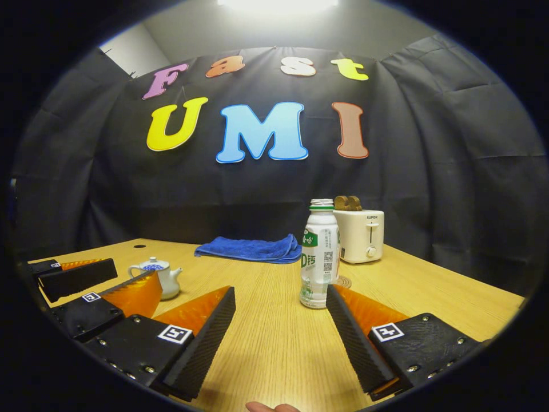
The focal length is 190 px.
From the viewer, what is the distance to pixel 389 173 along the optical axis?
675mm

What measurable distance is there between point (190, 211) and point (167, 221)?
0.438 ft

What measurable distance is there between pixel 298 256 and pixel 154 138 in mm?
843

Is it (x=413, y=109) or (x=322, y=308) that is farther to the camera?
(x=413, y=109)

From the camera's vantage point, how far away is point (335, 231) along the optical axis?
259 millimetres

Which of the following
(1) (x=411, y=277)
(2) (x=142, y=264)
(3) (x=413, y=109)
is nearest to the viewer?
(2) (x=142, y=264)

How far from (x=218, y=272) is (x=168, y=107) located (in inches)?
34.33

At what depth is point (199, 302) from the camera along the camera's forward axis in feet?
0.354

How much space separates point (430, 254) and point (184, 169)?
1.160 metres

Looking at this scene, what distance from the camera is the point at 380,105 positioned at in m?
0.680

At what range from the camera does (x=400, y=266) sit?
1.279 feet

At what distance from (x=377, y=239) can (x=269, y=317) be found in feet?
1.221

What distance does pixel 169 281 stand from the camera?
0.259 m

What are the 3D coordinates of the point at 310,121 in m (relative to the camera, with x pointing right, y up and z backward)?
(0.150, 0.411, -0.685)

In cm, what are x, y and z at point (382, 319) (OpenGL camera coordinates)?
(6.7, -7.9, -7.6)

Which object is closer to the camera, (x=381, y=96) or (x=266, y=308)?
(x=266, y=308)

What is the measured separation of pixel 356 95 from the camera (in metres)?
0.691

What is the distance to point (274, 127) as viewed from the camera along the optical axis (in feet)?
2.212

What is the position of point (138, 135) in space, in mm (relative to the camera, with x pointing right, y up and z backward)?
(-693, 413, -663)

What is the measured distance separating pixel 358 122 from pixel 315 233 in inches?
28.62

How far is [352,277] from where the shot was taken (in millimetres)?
369

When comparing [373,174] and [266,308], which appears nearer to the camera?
[266,308]

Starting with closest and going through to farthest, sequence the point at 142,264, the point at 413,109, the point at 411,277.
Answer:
the point at 142,264 < the point at 411,277 < the point at 413,109
